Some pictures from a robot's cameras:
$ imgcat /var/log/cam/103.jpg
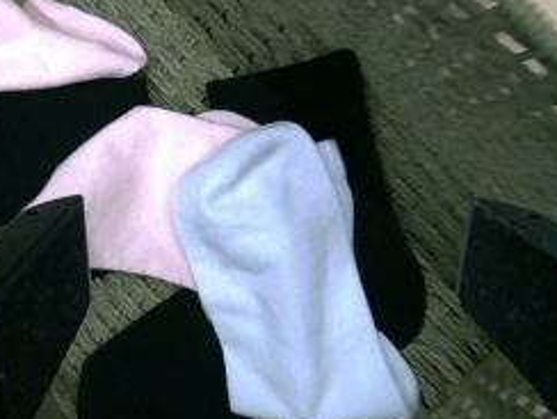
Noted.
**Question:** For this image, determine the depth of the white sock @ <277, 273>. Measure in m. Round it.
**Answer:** approximately 0.21 meters

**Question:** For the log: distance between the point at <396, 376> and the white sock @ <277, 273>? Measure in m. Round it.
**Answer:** approximately 0.08 meters

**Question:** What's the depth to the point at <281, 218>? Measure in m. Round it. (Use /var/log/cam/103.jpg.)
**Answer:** approximately 0.21 meters

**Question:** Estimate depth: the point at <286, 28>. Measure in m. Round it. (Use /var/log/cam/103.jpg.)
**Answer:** approximately 0.25 meters

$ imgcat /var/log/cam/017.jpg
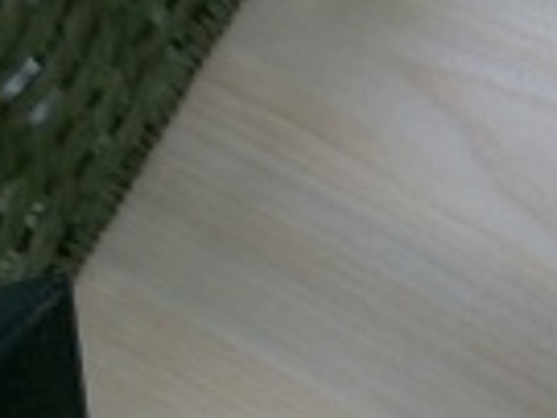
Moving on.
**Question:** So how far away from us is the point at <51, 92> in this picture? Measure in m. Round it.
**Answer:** approximately 0.17 meters

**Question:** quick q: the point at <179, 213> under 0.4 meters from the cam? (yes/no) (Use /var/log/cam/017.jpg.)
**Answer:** yes

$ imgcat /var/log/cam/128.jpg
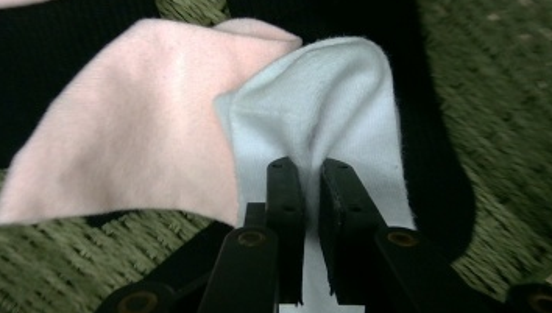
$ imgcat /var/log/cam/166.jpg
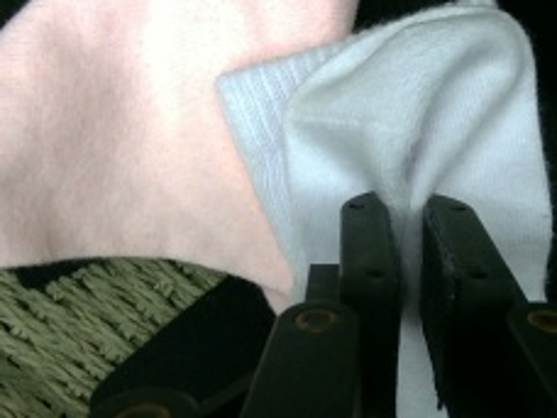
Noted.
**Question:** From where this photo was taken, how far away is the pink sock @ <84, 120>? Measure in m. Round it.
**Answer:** approximately 0.14 meters

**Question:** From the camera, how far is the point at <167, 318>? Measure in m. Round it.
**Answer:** approximately 0.17 meters

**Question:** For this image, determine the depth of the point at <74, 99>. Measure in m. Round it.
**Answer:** approximately 0.14 meters

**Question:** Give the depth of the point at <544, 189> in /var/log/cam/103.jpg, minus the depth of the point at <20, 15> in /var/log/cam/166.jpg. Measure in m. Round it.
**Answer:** 0.06 meters

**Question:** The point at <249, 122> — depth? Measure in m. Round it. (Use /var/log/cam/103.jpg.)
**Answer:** approximately 0.23 meters

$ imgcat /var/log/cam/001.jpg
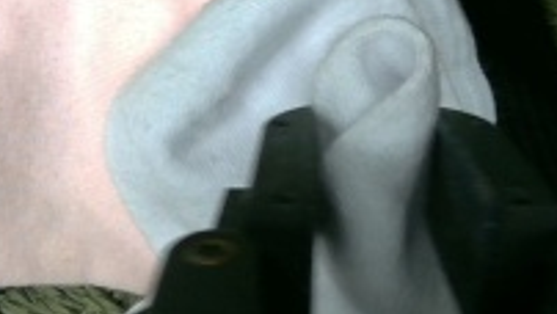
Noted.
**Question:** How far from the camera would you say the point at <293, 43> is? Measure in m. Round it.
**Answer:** approximately 0.09 meters

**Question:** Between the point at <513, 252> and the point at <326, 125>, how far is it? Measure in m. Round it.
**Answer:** approximately 0.04 meters

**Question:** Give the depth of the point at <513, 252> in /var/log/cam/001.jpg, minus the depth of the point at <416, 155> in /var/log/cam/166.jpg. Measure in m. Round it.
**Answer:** -0.03 meters

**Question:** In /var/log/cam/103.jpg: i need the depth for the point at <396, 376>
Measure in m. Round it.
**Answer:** approximately 0.24 meters

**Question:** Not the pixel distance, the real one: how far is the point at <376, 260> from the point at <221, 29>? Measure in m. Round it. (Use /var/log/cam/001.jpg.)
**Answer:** approximately 0.04 meters

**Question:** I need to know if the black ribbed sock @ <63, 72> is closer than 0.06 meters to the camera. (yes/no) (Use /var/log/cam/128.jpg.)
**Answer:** no

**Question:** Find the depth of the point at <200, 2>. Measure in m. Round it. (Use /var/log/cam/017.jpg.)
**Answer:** approximately 0.20 meters

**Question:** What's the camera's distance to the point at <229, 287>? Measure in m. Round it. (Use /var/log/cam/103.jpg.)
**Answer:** approximately 0.22 meters

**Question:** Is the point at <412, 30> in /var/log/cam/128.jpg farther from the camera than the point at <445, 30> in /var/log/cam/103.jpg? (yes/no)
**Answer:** no

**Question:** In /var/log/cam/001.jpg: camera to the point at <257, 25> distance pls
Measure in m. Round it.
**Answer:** approximately 0.09 meters

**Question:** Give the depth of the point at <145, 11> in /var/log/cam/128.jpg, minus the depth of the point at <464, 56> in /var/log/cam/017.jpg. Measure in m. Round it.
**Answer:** -0.05 meters

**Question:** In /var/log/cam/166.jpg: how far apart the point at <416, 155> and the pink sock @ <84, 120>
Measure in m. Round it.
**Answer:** approximately 0.08 meters

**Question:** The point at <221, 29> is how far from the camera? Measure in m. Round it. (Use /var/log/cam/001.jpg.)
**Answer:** approximately 0.09 meters

